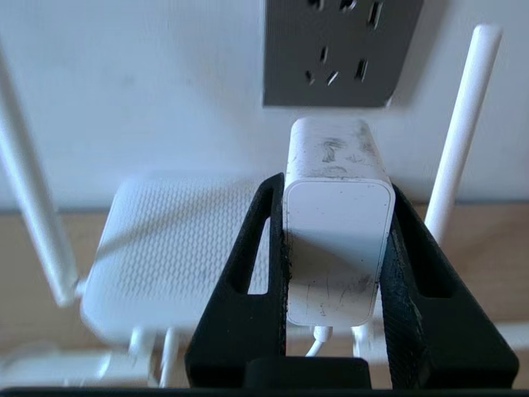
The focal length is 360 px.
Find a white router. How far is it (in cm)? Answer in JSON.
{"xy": [165, 248], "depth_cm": 25.1}
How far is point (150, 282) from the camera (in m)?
0.235
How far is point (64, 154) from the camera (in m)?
0.261
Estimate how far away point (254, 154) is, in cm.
28.1
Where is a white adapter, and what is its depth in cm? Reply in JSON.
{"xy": [336, 220], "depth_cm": 10.0}
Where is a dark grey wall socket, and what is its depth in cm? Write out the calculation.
Pixel: (339, 53)
Opposite edges: (264, 53), (406, 53)
Span in the image = 406 - 264 = 142 px
Physical span ≈ 9.0 cm
Depth = focal length * physical span / span in the image = 360 * 9.0 / 142 = 22.8 cm
